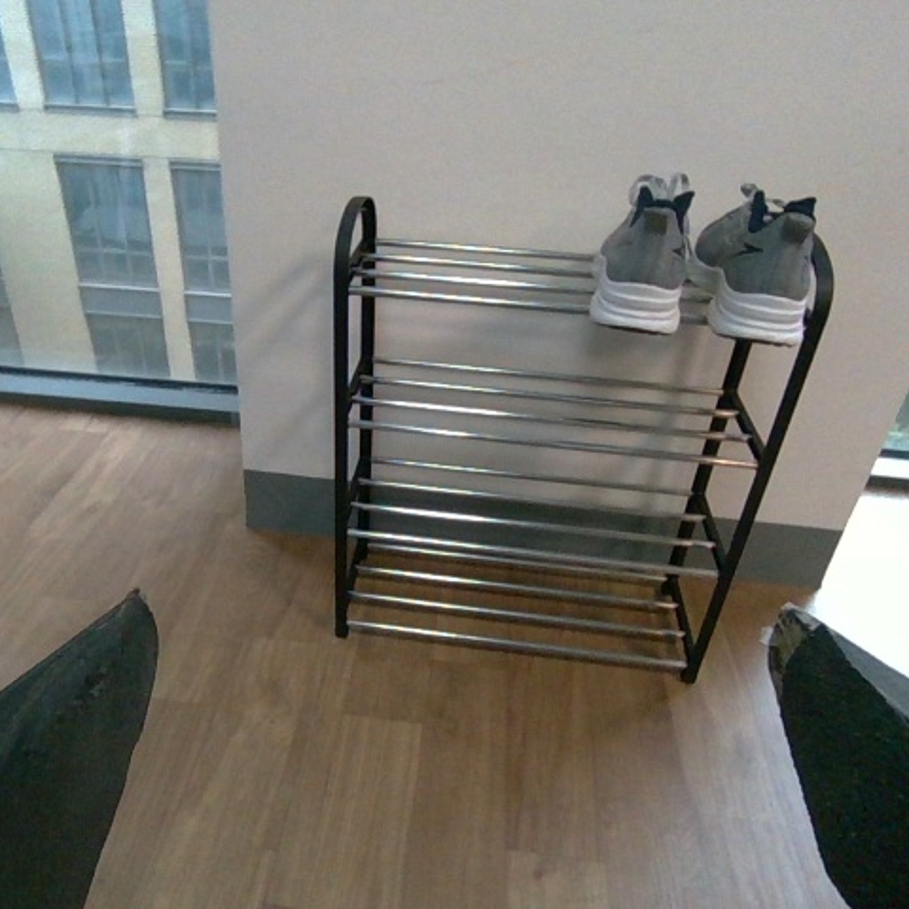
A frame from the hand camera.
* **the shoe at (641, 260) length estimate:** 138 millimetres.
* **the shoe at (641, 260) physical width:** 71 millimetres.
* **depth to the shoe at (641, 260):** 646 millimetres.
